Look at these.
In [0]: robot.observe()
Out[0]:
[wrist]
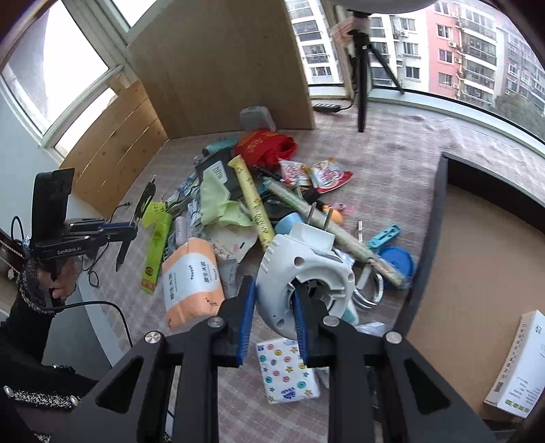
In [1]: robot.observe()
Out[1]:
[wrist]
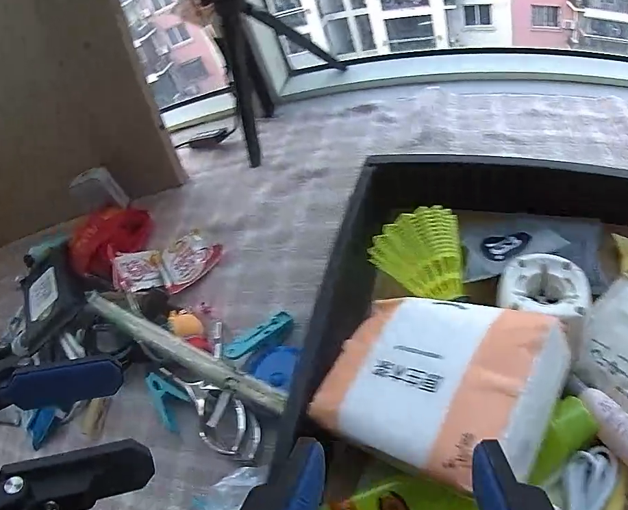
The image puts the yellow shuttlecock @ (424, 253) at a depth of 10.2 in.
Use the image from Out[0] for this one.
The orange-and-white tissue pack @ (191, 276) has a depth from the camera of 8.9 in.
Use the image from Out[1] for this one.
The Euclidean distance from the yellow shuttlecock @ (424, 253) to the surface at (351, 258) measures 2.0 in.
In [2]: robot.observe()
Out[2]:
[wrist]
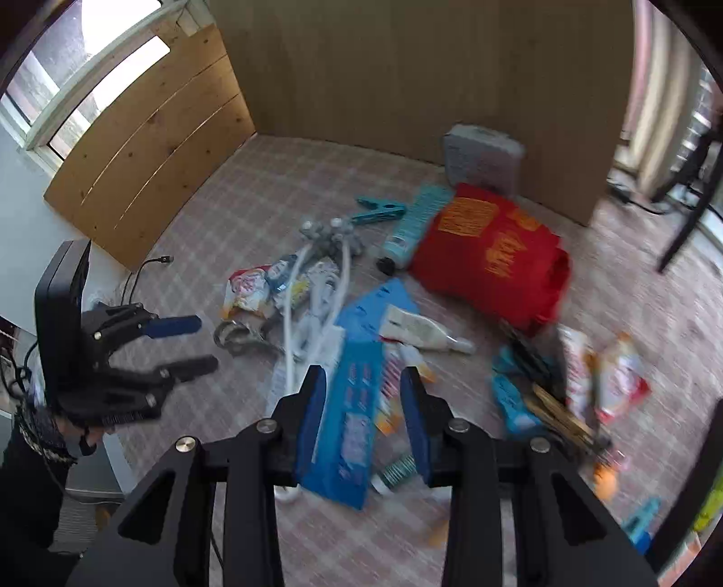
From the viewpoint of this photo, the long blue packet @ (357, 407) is 7.1 in away.
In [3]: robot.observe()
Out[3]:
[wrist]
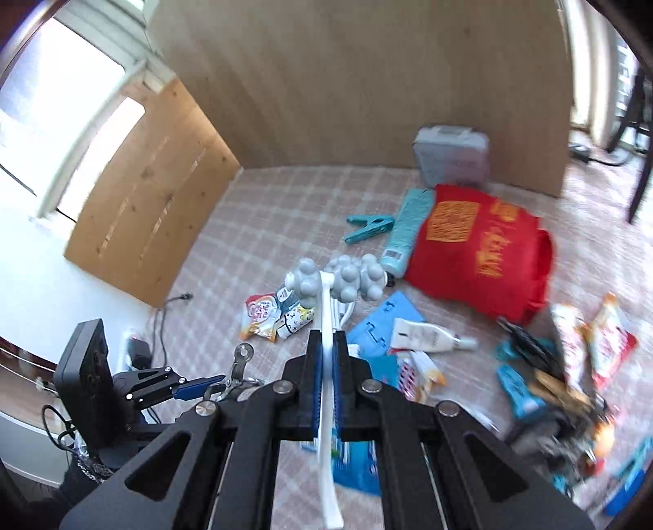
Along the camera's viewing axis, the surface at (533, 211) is 6.5 in out.
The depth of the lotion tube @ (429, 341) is 6.8 in.
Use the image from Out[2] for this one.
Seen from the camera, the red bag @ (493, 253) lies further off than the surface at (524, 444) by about 3.9 in.
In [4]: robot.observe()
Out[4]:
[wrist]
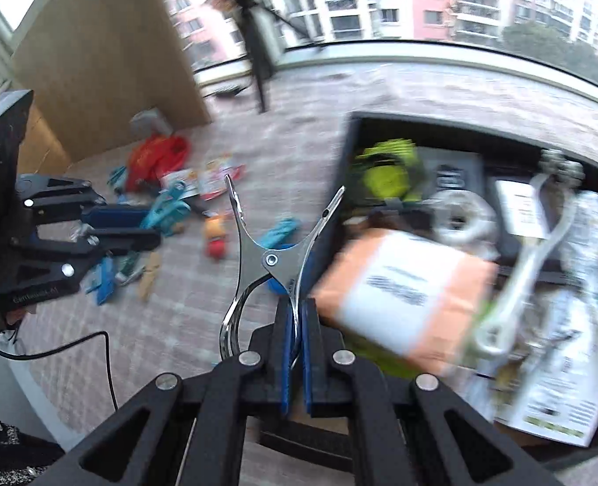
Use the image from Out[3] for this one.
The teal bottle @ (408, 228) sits 8.5 in from the camera.
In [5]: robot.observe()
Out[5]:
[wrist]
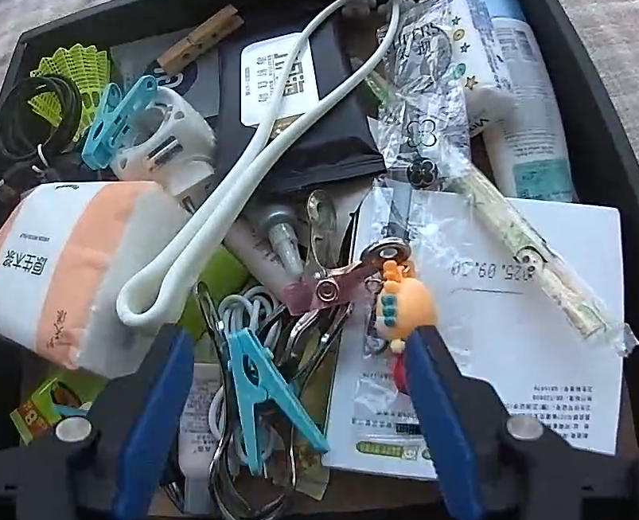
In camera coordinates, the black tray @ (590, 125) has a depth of 8.1 in.
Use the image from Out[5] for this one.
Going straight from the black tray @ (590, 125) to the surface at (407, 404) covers 6.2 in.
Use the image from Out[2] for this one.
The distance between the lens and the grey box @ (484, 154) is 7.3 in.
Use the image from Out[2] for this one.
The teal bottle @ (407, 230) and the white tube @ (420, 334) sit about 3.4 in from each other.
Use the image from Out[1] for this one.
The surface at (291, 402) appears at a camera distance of 8.8 in.
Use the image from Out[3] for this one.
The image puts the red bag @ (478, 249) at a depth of 5.7 in.
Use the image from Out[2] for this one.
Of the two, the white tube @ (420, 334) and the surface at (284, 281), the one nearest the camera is the white tube @ (420, 334).
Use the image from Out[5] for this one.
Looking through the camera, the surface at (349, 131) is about 8.4 in away.
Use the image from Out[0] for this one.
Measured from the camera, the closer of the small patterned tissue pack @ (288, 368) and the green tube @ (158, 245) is the small patterned tissue pack.
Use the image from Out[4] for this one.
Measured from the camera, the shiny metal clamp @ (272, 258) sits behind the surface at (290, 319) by 0.9 in.
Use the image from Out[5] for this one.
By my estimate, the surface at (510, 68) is 8.9 in from the camera.
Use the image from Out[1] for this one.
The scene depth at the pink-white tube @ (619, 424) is 6.3 in.
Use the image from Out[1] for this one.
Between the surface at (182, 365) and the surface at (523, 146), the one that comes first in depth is the surface at (182, 365).
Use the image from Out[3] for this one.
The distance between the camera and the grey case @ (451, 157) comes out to 6.9 in.
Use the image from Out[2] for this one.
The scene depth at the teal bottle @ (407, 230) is 8.8 in.
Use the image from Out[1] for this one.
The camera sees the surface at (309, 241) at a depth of 14.0 in.
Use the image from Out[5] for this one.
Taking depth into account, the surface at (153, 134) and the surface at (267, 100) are 2.3 in apart.
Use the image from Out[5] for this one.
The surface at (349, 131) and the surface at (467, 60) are 2.6 in apart.
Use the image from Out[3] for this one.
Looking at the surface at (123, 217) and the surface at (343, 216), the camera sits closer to the surface at (343, 216).
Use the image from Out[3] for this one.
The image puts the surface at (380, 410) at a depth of 2.6 in.
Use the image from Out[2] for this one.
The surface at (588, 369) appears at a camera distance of 5.5 in.
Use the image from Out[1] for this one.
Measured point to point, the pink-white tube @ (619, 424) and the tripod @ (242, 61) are 17.1 in apart.
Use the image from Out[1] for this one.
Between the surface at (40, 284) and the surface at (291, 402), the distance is 14.2 in.
